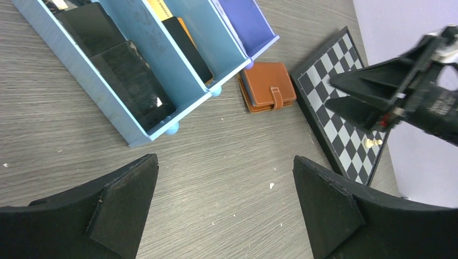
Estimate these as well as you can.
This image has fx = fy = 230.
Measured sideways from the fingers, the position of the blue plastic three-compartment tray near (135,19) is 8.4 cm to the left.
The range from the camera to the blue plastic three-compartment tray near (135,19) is 21.9 cm.
